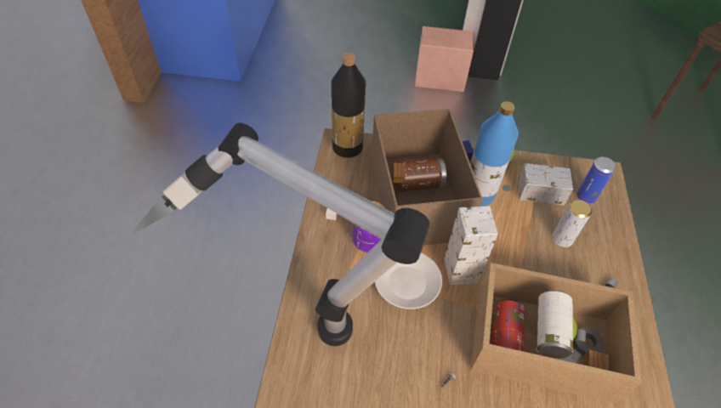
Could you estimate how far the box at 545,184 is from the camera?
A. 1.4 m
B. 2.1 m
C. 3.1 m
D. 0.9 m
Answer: A
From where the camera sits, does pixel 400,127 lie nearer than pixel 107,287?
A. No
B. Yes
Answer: B
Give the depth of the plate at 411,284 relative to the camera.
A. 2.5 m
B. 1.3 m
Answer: B
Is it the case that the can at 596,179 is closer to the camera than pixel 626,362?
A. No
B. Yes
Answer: A
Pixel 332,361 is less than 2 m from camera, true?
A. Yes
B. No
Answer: A
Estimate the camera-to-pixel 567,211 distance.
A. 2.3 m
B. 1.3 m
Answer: B
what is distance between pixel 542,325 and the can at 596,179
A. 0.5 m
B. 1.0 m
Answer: A
